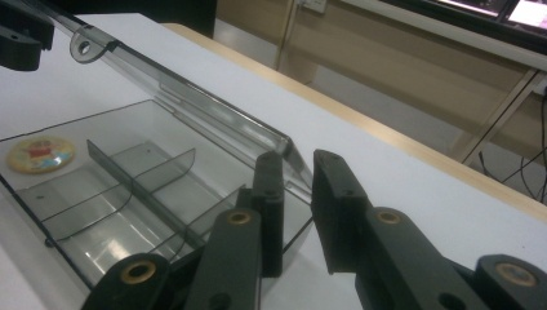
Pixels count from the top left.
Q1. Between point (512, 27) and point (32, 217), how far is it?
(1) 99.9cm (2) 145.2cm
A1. 2

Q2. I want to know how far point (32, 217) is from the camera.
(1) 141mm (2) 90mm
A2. 1

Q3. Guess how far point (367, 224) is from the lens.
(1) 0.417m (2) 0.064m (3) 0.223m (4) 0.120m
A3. 2

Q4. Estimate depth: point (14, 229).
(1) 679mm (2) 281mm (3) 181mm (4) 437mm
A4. 3

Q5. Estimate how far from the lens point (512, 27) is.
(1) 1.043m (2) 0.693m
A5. 1

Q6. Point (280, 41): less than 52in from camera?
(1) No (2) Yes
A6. 1

